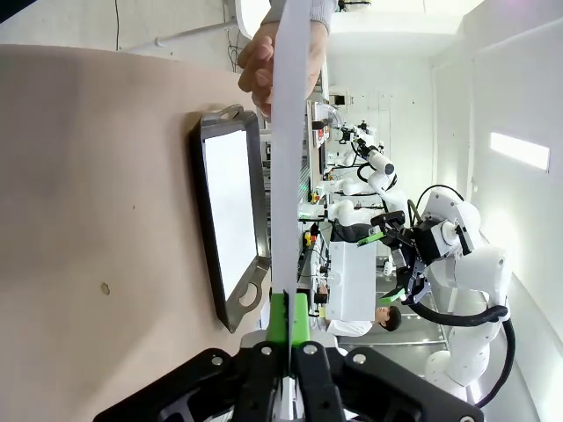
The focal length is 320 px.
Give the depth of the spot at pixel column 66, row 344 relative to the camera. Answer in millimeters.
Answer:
Approx. 226 mm
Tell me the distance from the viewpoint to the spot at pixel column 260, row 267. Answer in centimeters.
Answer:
Approx. 76.4 cm
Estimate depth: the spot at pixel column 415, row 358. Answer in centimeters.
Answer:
Approx. 366.4 cm
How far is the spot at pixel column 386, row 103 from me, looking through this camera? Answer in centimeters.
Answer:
Approx. 455.5 cm
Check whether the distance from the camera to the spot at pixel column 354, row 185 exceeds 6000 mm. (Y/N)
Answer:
N
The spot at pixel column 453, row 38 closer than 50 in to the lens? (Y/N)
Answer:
N
